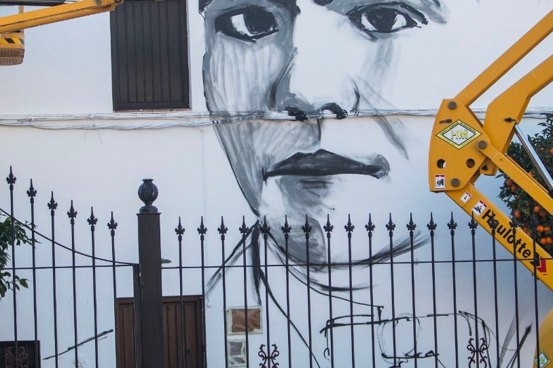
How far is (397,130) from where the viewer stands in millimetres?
12223

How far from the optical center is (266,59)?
1218 centimetres

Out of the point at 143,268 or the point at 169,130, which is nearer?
the point at 143,268

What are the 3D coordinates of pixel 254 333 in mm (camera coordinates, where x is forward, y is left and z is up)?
(11860, 238, -1597)

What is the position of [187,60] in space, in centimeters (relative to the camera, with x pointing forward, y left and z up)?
(1215, 98, 137)

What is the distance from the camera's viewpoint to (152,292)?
6.87m

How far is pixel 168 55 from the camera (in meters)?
12.2

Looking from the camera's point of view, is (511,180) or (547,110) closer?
(511,180)

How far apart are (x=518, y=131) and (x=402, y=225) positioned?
10.3 ft

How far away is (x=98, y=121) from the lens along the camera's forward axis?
471 inches

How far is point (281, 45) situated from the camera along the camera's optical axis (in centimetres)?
1223

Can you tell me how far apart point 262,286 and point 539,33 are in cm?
463

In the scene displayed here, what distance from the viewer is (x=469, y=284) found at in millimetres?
12014

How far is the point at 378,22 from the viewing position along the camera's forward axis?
12.3m

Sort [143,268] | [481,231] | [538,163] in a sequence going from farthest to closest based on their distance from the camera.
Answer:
[481,231], [538,163], [143,268]

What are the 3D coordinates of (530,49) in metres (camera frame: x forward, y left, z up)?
(8.59, -1.98, 1.05)

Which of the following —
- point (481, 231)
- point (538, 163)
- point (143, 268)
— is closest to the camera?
point (143, 268)

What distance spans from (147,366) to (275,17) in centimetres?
622

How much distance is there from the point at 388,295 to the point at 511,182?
205 centimetres

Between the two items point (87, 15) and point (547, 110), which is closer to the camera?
point (87, 15)

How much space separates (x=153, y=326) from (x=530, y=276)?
609cm

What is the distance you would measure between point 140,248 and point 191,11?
5.75 m

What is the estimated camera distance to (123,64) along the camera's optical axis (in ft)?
39.7
